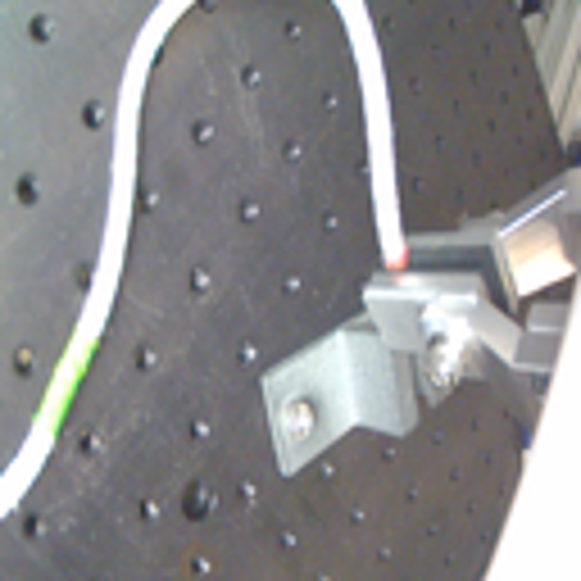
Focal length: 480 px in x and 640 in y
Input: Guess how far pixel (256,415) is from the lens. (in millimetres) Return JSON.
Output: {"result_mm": 155}
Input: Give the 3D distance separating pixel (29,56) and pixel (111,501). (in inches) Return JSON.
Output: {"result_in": 3.8}
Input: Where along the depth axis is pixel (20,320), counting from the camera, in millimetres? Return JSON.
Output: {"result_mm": 112}
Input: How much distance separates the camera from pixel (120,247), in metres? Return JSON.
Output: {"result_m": 0.124}
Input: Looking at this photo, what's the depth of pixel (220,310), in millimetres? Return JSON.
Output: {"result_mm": 147}
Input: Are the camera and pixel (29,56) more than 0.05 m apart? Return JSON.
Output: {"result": true}
